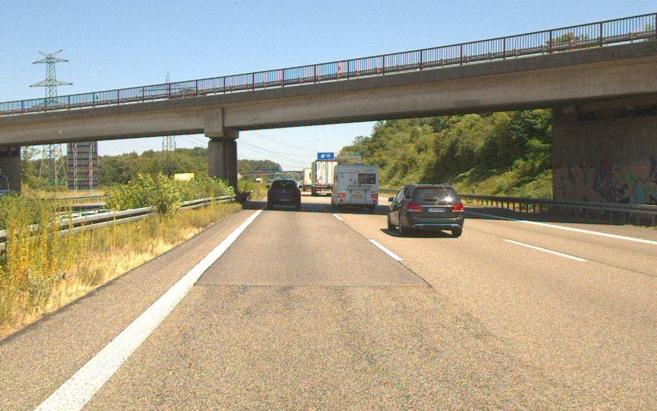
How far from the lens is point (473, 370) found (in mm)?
6657

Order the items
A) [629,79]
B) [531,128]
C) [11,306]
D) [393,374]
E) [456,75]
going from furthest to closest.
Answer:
[531,128] > [456,75] > [629,79] > [11,306] > [393,374]

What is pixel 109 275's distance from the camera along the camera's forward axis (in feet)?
42.3

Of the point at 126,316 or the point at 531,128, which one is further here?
the point at 531,128

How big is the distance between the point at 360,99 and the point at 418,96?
141 inches

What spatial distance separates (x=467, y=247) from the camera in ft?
64.1

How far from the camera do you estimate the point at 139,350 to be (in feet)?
24.1

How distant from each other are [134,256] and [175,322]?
704cm

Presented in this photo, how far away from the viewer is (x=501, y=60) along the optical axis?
117 ft

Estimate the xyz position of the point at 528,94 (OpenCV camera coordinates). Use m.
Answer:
(8.93, -4.74, 35.90)

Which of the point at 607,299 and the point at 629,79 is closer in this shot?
the point at 607,299

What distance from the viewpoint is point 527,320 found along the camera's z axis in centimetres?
925

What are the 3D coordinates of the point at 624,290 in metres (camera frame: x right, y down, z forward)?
(4.29, 1.17, 11.81)

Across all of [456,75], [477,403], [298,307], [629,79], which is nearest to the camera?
[477,403]

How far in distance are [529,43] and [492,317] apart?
1093 inches

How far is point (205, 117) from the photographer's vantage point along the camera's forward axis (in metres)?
49.4

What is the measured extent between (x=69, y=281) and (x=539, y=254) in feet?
34.7

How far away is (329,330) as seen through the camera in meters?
8.46

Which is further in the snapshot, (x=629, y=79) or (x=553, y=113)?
(x=553, y=113)

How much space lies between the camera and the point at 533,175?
60.2 meters

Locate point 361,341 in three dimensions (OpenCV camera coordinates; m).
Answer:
(0.32, 1.27, 7.91)

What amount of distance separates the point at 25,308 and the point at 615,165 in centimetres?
3650

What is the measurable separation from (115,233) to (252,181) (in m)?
53.5
